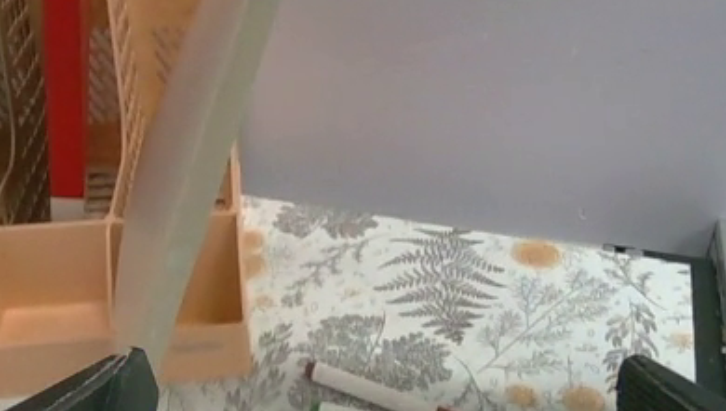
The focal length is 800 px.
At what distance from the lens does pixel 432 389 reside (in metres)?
0.509

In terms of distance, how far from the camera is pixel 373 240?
67.2 centimetres

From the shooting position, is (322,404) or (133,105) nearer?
(322,404)

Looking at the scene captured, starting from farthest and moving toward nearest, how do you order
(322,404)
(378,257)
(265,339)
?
(378,257)
(265,339)
(322,404)

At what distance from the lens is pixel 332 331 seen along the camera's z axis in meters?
0.566

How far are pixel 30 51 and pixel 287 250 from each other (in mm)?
274

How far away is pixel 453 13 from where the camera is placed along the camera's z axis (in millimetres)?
692

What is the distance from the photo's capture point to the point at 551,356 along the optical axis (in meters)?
0.539

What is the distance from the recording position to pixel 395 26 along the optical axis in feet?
2.332

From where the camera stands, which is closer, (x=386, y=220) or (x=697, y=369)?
(x=697, y=369)

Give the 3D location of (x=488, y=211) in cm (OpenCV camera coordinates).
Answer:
(12.0, 0.6, 76.4)

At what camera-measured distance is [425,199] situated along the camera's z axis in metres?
0.777

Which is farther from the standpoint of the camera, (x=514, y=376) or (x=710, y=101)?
(x=710, y=101)

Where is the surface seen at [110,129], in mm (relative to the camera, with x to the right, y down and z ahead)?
(-228, -68, 741)

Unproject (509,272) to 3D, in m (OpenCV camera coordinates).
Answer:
(0.116, 0.054, 0.629)

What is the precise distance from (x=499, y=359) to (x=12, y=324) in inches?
12.83

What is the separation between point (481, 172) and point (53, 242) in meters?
0.389

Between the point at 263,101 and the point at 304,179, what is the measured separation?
8.6 cm

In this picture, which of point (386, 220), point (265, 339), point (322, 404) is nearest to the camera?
point (322, 404)

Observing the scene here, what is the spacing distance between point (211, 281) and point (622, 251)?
365 millimetres

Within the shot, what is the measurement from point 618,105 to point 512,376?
28.7cm

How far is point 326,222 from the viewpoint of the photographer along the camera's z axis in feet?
2.301

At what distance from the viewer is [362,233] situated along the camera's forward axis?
2.244 ft
